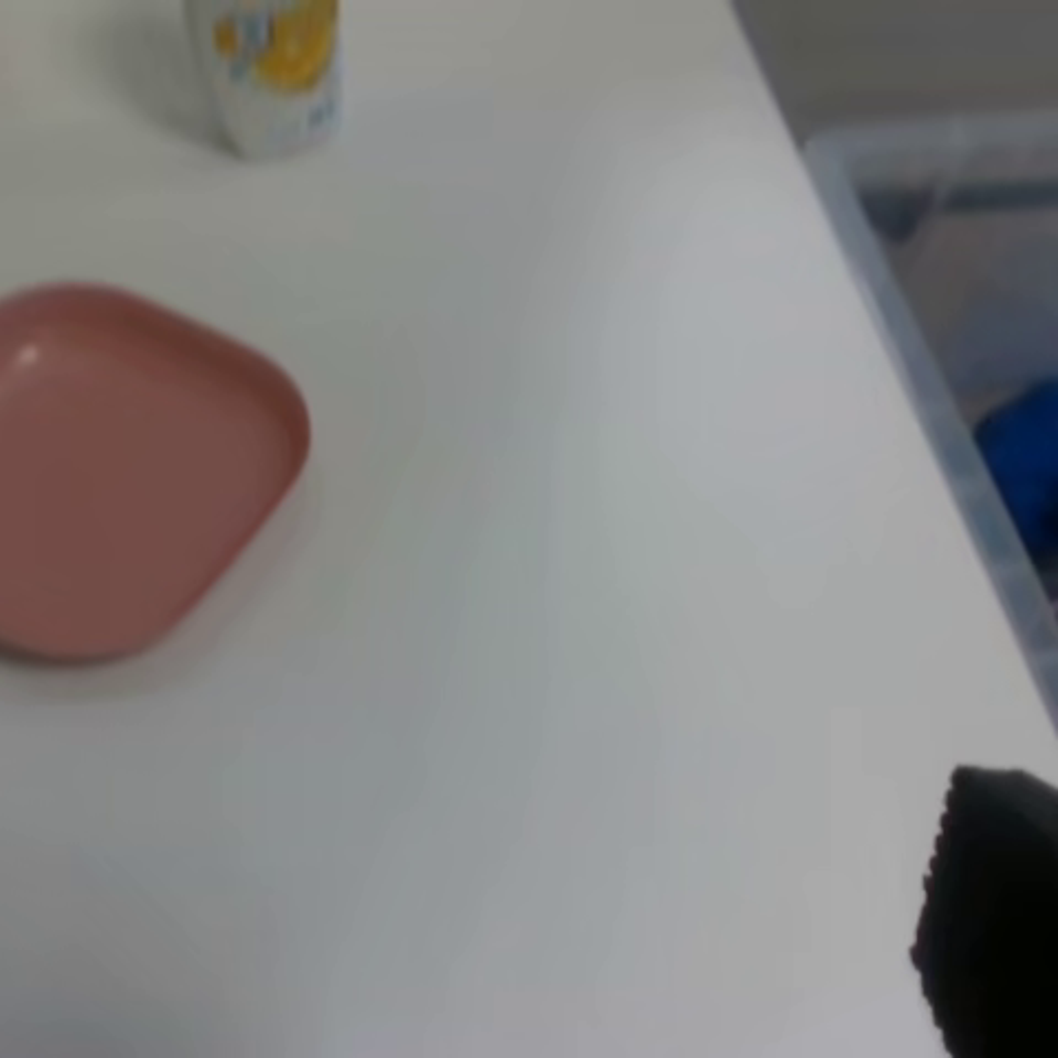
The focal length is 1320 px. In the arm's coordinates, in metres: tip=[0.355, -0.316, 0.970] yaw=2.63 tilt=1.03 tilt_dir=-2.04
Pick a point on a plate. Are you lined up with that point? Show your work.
Plate: at (69, 499)
Where the gripper would land if lowered vertically: below the image
Offset right in the image ≈ -0.111 m
Offset up in the image ≈ 0.229 m
Image right, in the arm's axes = (cos(yaw), sin(yaw)) = (cos(2.63), sin(2.63)) = (-0.872, 0.490)
Image up, in the arm's axes = (-sin(yaw), cos(yaw)) = (-0.490, -0.872)
Move = offset right × image right + offset up × image up = -0.111 × (-0.872, 0.490) + 0.229 × (-0.490, -0.872) = (-0.015, -0.254) m
Target = tip + move = (0.355, -0.316) + (-0.015, -0.254) = (0.340, -0.570) m
Distance to move = √((-0.015)² + (-0.254)²) = 0.254 m
Lined up (within 0.02 m)? 0.254 ≥ 0.02, so no
